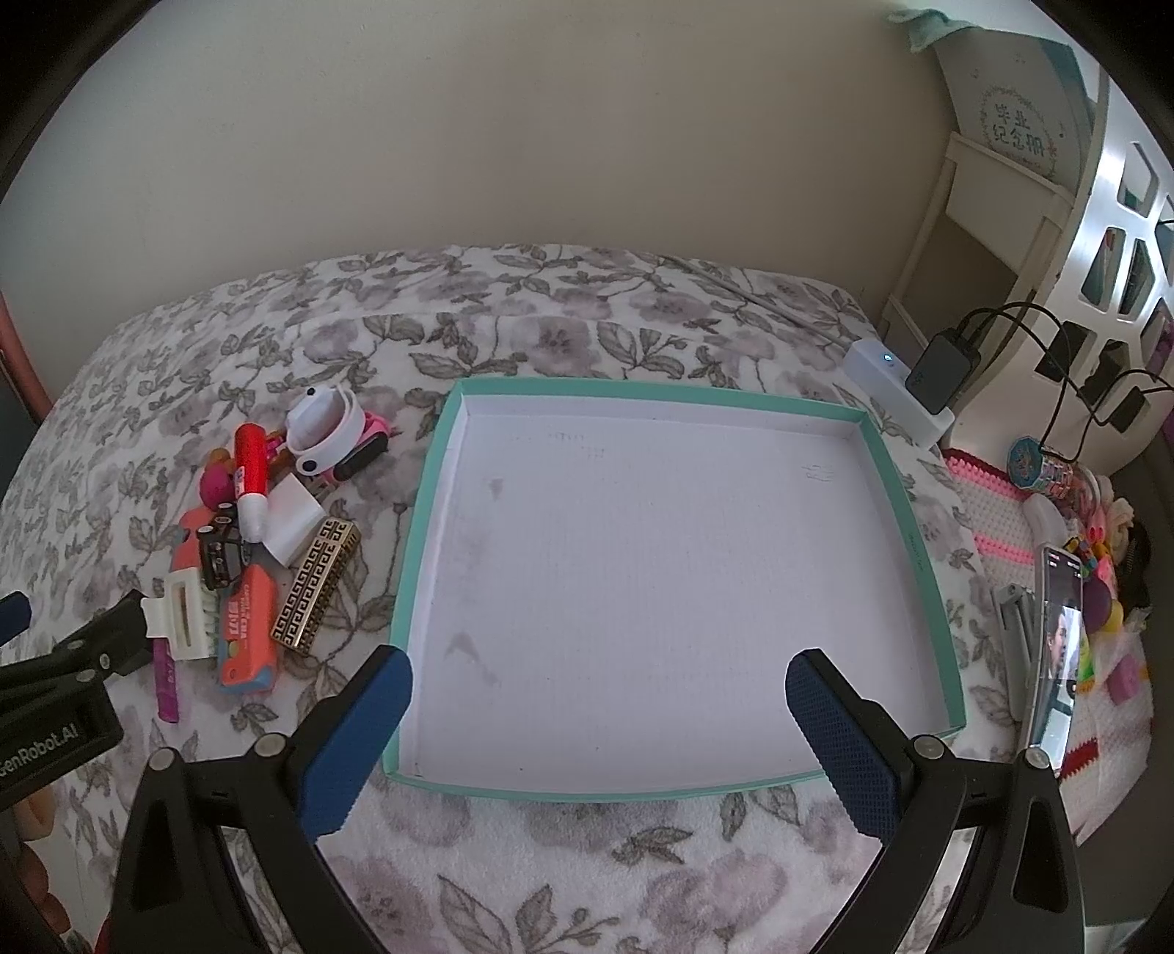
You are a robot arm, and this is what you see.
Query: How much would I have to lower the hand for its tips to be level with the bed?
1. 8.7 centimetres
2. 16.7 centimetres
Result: 1
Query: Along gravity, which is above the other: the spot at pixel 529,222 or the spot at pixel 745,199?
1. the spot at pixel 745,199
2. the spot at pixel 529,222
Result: 1
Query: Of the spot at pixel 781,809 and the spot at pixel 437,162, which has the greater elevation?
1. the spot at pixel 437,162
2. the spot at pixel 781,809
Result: 1
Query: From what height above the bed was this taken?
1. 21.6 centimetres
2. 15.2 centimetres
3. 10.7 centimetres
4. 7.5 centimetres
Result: 1
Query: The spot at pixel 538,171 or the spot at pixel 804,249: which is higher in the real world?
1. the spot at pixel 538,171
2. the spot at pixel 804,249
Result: 1
